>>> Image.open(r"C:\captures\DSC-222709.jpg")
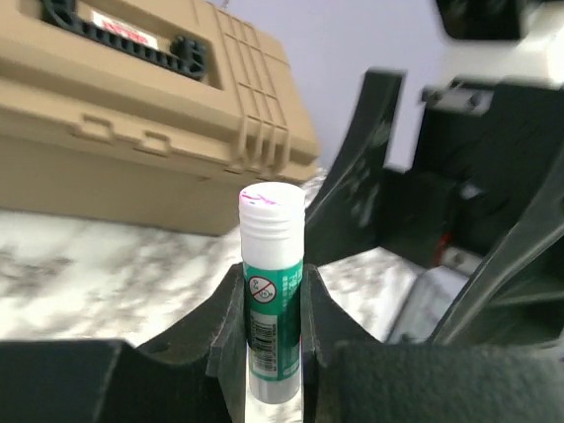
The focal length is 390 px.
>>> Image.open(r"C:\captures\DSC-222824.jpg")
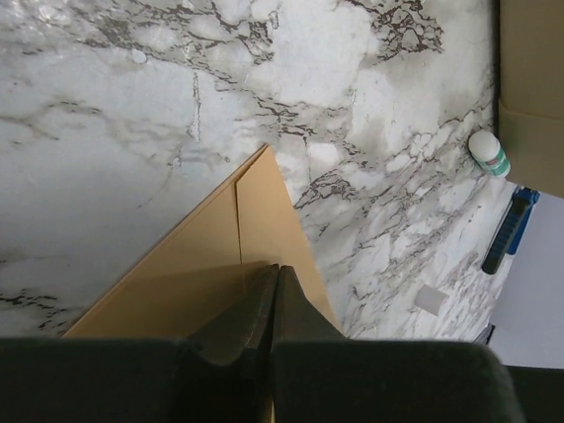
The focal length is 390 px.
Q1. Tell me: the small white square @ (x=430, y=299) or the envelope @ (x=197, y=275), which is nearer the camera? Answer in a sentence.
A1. Of the small white square @ (x=430, y=299) and the envelope @ (x=197, y=275), the one in front from the camera's view is the envelope.

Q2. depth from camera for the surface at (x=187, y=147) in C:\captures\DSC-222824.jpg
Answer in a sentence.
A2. The distance between the camera and the surface at (x=187, y=147) in C:\captures\DSC-222824.jpg comes out to 4.2 inches.

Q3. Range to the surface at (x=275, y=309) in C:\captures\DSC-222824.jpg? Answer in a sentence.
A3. The range from the camera to the surface at (x=275, y=309) in C:\captures\DSC-222824.jpg is 3.9 inches.

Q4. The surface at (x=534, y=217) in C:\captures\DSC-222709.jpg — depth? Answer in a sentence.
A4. The image puts the surface at (x=534, y=217) in C:\captures\DSC-222709.jpg at a depth of 5.3 inches.

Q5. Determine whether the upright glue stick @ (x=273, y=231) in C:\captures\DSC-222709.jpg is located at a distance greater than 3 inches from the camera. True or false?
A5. true

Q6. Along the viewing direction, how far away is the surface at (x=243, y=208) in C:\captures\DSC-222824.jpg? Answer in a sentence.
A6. The surface at (x=243, y=208) in C:\captures\DSC-222824.jpg has a depth from the camera of 5.1 inches.

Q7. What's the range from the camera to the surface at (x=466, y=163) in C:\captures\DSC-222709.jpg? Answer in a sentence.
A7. The z-distance from the camera to the surface at (x=466, y=163) in C:\captures\DSC-222709.jpg is 7.4 inches.

